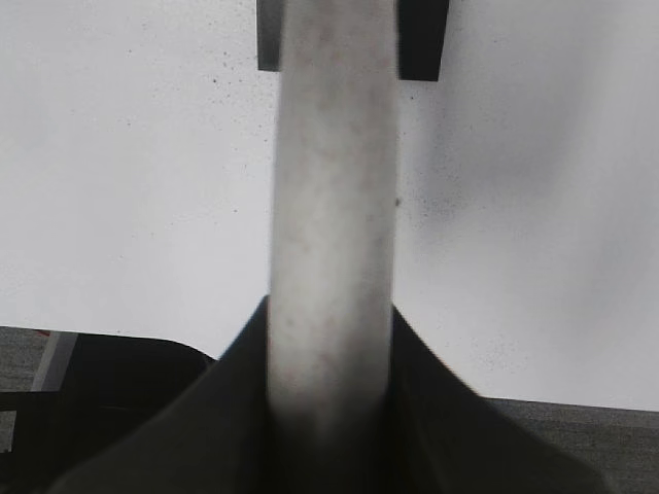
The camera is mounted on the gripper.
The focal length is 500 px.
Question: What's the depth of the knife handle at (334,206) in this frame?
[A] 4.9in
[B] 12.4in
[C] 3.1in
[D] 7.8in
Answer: C

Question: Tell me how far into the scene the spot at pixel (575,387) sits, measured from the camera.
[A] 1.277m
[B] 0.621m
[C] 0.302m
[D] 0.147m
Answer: C

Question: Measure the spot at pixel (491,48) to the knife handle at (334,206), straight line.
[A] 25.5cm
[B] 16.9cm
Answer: B

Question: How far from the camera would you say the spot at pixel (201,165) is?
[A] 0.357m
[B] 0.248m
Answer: B

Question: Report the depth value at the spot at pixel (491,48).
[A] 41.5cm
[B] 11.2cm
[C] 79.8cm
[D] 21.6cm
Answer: D

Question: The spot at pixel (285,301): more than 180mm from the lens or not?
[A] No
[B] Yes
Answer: A

